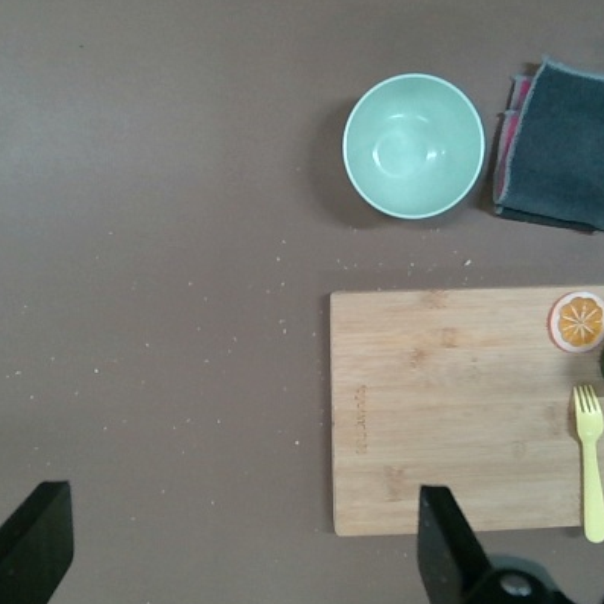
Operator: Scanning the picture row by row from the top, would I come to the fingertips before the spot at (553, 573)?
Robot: yes
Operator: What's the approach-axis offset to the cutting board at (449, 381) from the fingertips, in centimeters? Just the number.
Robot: 38.2
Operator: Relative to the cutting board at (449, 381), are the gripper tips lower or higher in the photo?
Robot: lower
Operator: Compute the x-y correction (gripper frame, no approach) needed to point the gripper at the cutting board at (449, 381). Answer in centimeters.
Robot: right by 16.5 / down by 7.5
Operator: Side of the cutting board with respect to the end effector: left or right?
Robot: right
